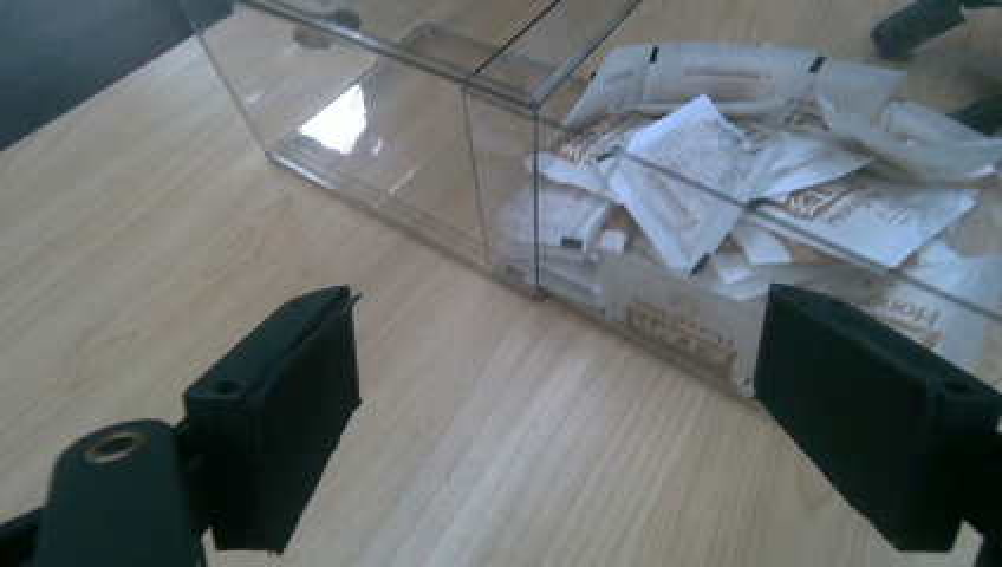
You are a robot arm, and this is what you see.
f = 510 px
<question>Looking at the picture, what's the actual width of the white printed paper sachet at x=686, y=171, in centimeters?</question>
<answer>4.8 cm</answer>
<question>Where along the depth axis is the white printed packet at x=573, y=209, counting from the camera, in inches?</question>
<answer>8.0 in</answer>
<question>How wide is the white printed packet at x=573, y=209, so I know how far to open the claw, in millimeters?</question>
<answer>41 mm</answer>
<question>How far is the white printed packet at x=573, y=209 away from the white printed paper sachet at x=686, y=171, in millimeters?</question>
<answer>44 mm</answer>
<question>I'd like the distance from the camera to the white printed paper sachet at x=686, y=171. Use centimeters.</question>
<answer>18.6 cm</answer>
